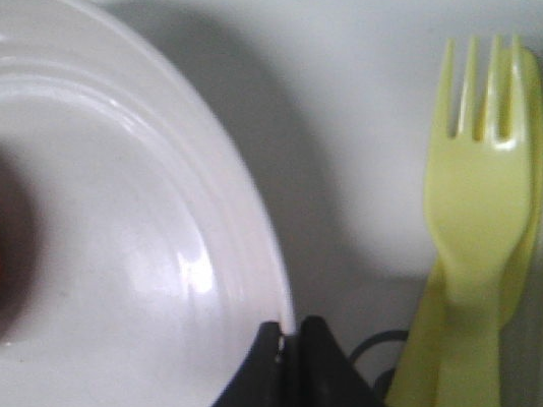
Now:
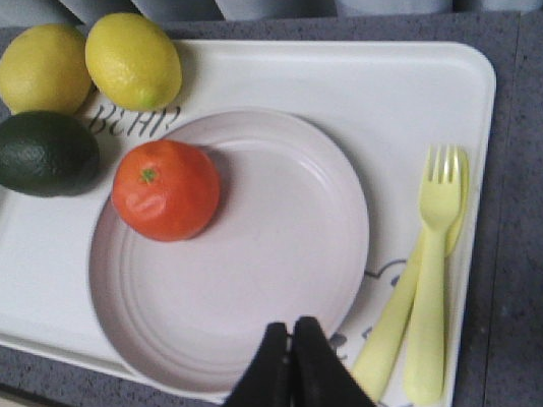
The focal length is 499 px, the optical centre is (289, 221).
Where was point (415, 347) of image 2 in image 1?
out of view
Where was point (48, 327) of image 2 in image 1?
out of view
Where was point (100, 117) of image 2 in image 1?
out of view
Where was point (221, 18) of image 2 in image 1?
out of view
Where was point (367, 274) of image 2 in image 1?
hidden
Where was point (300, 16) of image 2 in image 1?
out of view
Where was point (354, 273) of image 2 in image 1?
hidden
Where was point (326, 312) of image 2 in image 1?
out of view
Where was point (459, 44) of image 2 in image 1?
out of view
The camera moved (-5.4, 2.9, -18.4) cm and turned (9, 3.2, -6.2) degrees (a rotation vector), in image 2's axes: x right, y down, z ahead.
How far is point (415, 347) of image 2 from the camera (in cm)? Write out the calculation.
Match in image 1: out of view, so can't triangulate
Estimated depth ≈ 29.0 cm
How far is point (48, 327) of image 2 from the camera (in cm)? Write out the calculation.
Match in image 1: out of view, so can't triangulate
Estimated depth ≈ 37.4 cm
